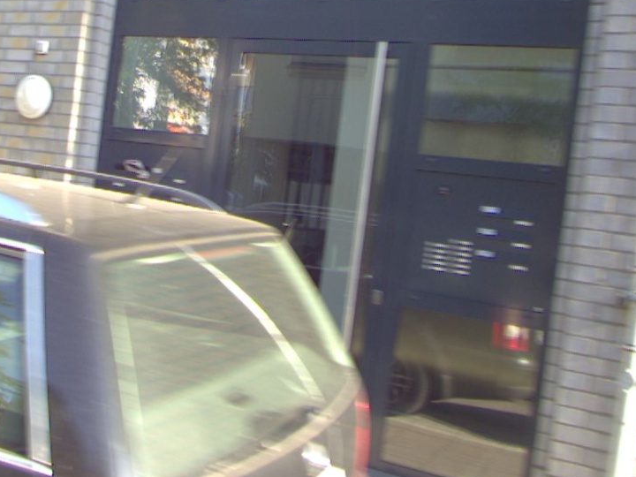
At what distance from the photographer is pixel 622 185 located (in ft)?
14.3

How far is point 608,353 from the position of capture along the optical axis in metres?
4.38

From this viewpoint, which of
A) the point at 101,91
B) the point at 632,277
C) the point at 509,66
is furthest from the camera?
the point at 509,66

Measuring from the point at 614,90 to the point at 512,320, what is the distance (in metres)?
1.16

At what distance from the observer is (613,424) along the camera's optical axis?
4.36 metres

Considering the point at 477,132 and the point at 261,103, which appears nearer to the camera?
the point at 477,132

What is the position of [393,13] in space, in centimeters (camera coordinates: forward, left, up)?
(493, -39, 119)

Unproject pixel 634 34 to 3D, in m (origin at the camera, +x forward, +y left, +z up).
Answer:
(4.36, -1.42, 0.91)

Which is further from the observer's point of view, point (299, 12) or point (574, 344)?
point (299, 12)

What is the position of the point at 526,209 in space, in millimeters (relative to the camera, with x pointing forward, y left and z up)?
(4699, -1018, 146)

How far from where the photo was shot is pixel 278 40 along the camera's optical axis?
5132mm

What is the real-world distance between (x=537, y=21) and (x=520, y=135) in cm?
180

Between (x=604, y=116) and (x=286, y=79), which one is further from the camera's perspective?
(x=286, y=79)

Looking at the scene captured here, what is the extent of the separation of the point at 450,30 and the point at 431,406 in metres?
2.95

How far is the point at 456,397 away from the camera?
661 cm

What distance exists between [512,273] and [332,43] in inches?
60.5

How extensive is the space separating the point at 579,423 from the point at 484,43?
1.86 meters

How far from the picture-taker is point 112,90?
5.52 meters

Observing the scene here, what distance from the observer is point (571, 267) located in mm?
4509

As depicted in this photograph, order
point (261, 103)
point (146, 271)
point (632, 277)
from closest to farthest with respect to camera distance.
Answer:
1. point (146, 271)
2. point (632, 277)
3. point (261, 103)

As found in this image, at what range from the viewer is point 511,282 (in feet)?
15.5

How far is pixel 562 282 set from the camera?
4.53 m

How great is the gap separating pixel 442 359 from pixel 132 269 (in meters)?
5.14
